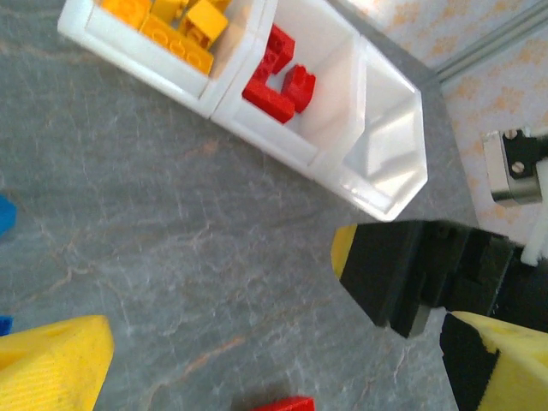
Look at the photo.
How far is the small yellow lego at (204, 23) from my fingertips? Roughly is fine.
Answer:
0.30 m
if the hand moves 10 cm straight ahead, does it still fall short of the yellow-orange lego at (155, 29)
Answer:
yes
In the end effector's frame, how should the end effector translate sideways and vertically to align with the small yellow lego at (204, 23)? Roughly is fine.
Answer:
0.06 m left, 0.09 m up
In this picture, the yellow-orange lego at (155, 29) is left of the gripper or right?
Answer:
left
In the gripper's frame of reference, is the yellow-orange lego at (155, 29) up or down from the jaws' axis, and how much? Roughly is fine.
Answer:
0.08 m up
